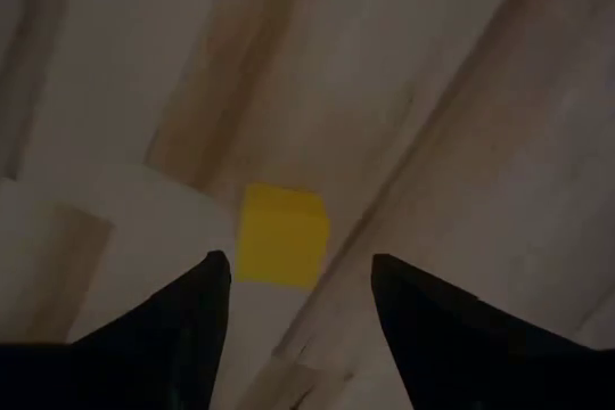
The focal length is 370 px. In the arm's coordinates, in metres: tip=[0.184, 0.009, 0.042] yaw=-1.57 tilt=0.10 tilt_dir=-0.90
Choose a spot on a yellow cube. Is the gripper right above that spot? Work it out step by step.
Yellow cube: pixel (285, 222)
Spot straight below the gripper: (298, 245)
Offset right in the picture ≈ -0.004 m
Offset up in the picture ≈ 0.009 m
Picture right, in the arm's axes = (cos(yaw), sin(yaw)) = (cos(-1.57), sin(-1.57)) = (0.001, -1.000)
Picture up, in the arm's axes = (-sin(yaw), cos(yaw)) = (1.000, 0.001)
Move = offset right * picture right + offset up * picture up = -0.004 * (0.001, -1.000) + 0.009 * (1.000, 0.001) = (0.009, 0.004) m
Goal = tip + move = (0.184, 0.009) + (0.009, 0.004) = (0.193, 0.013) m
Length of the move = sqrt(0.009^2 + 0.004^2) = 0.010 m
Lined up (within 0.02 m)? 0.010 < 0.02, so yes
